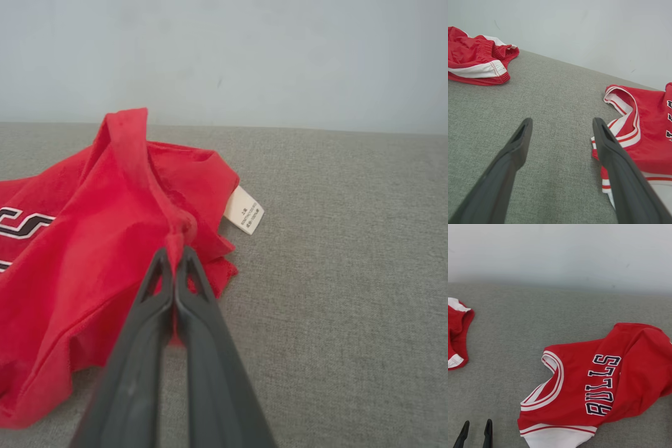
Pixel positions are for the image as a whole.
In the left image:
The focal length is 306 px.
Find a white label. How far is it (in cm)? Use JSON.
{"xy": [244, 211], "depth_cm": 22.6}
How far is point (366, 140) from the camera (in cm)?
30.7
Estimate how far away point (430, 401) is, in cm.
14.5
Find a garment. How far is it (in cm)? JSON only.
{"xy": [49, 280], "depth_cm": 17.1}
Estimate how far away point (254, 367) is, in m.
0.163
